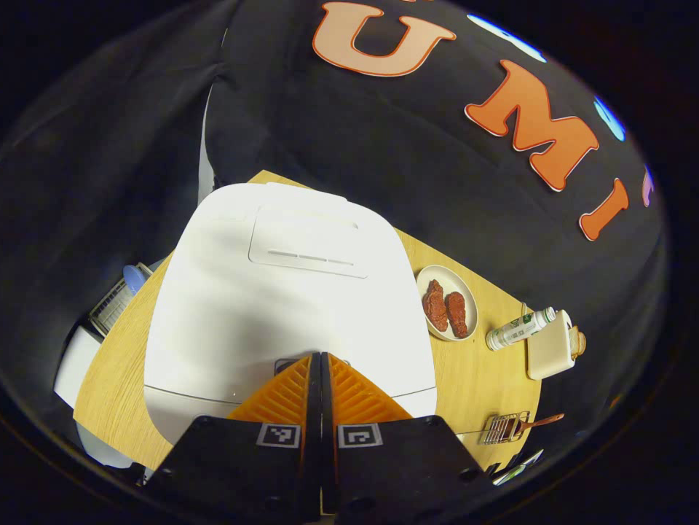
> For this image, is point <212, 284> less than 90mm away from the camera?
No.
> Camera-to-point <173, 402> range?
87mm.
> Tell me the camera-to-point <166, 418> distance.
77mm.
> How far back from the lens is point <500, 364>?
460mm.
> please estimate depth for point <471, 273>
661mm.
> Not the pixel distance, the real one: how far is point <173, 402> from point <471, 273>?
757mm.
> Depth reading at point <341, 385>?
109mm.
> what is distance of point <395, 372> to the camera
166mm.
